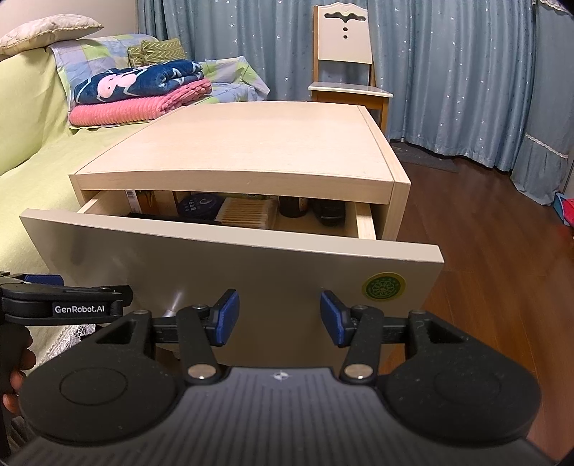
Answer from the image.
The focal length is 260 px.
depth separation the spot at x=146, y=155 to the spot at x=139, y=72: 42.6 cm.
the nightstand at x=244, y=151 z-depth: 26.5 cm.
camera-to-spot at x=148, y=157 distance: 27.2 cm.
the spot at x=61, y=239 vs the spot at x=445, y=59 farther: The spot at x=445, y=59.
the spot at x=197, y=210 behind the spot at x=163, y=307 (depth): 19.2 cm.
